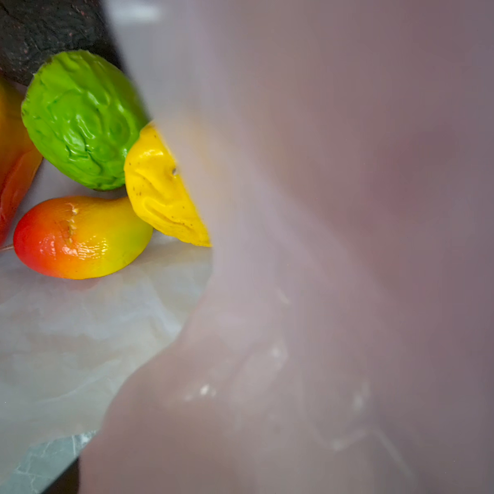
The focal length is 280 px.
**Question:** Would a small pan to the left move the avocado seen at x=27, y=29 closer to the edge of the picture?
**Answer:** No.

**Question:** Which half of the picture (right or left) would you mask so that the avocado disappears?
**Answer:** Left.

